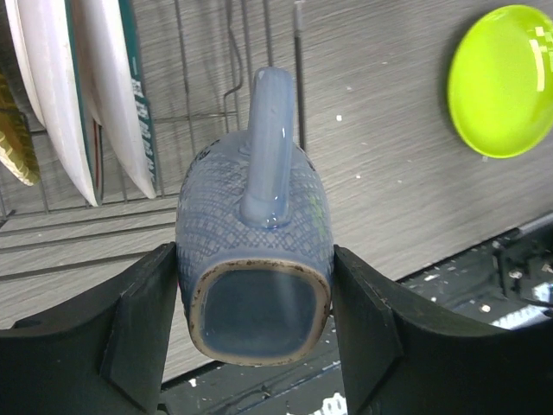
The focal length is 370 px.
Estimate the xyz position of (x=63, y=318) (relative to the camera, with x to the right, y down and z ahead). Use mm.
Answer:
(-44, 23, 74)

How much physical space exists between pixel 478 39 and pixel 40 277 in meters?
0.476

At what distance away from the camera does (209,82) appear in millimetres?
322

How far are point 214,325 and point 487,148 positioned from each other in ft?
1.315

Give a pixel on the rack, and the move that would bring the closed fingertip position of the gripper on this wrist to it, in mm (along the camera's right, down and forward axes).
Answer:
(21, 233), offset (-202, 3, 149)

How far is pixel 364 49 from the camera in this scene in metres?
0.360

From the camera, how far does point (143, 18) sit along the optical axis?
0.974 feet

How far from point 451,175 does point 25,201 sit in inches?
16.49

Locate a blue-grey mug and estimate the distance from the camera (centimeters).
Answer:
(255, 207), 11.9 centimeters

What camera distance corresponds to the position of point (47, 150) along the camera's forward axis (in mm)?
293

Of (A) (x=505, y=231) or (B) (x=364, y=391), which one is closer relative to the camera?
(B) (x=364, y=391)

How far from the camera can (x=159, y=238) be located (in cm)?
33.5

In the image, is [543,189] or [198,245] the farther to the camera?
[543,189]

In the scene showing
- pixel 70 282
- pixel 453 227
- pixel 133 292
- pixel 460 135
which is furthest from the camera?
pixel 453 227

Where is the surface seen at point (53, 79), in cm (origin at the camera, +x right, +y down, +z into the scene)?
(-7.8, -4.5, 12.6)

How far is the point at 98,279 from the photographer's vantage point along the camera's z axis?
32.6 centimetres

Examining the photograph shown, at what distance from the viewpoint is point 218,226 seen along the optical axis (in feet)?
0.399

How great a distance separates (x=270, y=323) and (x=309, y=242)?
3.0cm

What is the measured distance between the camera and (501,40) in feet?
1.309
